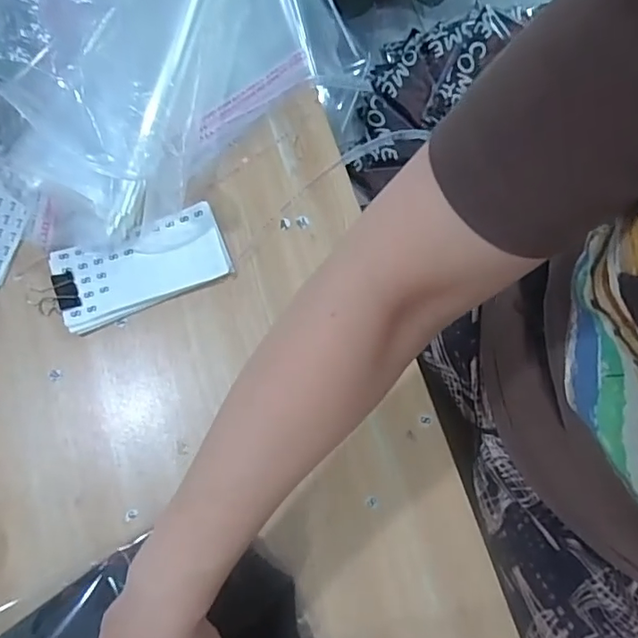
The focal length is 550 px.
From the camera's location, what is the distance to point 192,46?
0.462m

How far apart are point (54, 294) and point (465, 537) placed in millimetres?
377

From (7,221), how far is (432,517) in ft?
1.424

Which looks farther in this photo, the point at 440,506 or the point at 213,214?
the point at 213,214

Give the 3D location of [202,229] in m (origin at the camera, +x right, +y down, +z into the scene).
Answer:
(-0.099, -0.076, 0.467)

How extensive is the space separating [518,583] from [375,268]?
0.309 m

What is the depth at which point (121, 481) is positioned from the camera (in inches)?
16.90

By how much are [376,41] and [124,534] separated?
4.354ft

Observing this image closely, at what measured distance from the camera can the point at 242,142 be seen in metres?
0.494

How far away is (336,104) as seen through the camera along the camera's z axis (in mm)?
1284

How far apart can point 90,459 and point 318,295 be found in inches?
11.19

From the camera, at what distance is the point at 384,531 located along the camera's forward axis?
414mm

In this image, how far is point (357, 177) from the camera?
1.311 m

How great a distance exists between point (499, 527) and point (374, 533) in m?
0.097

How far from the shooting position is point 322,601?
0.402 meters

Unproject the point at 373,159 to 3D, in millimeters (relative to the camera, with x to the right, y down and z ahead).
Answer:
(127, -369, 1270)

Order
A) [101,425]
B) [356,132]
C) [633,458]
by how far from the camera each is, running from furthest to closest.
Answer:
[356,132], [101,425], [633,458]

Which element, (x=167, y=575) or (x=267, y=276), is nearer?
(x=167, y=575)

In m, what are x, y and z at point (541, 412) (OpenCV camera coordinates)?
(0.145, 0.061, 0.358)

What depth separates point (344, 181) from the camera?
0.485 m

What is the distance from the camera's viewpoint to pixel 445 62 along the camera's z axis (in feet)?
4.219

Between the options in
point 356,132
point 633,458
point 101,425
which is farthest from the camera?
point 356,132

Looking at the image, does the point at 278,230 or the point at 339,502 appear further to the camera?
the point at 278,230
